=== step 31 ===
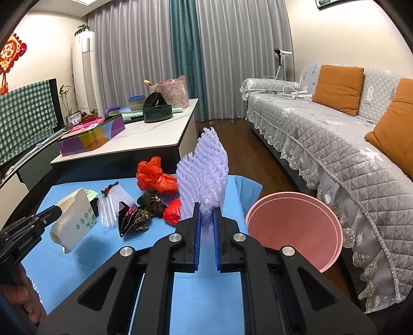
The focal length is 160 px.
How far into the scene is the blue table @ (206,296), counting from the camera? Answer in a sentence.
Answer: The image puts the blue table @ (206,296) at a depth of 0.174 m.
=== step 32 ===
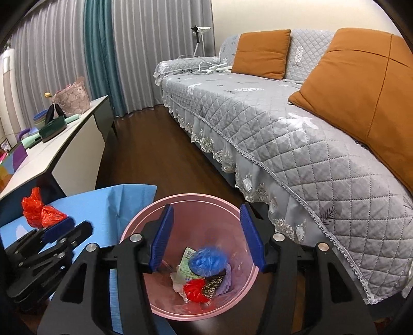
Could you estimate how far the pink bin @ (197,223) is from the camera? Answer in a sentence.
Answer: In camera coordinates, the pink bin @ (197,223) has a depth of 0.363 m.
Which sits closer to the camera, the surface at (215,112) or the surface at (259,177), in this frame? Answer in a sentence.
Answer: In this photo, of the surface at (215,112) and the surface at (259,177), the one closer to the camera is the surface at (259,177).
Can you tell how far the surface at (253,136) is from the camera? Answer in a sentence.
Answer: The surface at (253,136) is at a depth of 0.386 m.
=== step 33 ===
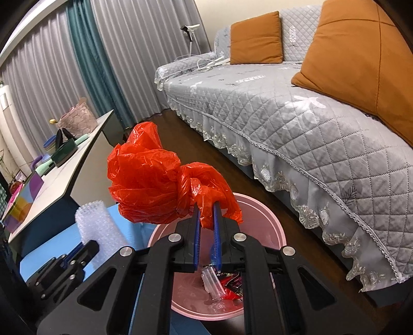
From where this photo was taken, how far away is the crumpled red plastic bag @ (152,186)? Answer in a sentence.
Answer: The crumpled red plastic bag @ (152,186) has a depth from the camera of 0.114 m.
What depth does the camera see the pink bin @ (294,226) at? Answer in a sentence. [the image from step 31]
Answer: The distance from the camera to the pink bin @ (294,226) is 0.408 m.
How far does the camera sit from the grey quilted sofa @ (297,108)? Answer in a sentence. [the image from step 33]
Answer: The camera is separated from the grey quilted sofa @ (297,108) by 0.254 m.
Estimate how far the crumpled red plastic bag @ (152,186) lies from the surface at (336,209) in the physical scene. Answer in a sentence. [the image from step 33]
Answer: The distance separating the surface at (336,209) and the crumpled red plastic bag @ (152,186) is roughly 0.332 m.
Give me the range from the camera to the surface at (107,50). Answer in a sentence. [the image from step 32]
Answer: The distance between the lens and the surface at (107,50) is 1.212 m.
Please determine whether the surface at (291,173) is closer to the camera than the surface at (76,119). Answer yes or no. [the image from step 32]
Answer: Yes
